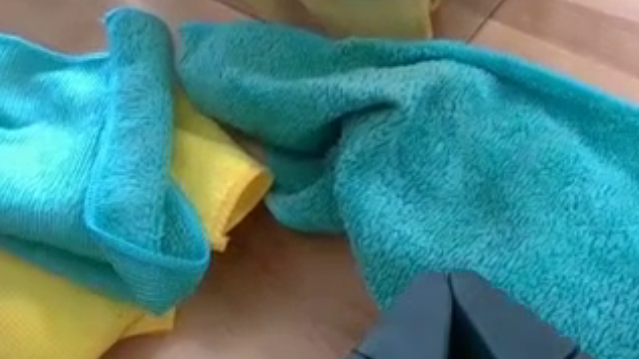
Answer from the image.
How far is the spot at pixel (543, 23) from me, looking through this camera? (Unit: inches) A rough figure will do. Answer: The depth is 13 inches.
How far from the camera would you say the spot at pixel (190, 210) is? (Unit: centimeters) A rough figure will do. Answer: About 27 centimeters.
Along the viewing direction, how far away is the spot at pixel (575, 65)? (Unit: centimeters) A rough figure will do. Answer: Somewhere near 31 centimeters.
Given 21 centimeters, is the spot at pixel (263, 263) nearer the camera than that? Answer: no
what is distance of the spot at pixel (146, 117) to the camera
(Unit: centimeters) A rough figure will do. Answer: Close to 30 centimeters.
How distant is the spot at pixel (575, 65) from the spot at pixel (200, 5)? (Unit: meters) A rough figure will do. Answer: Roughly 0.21 meters.
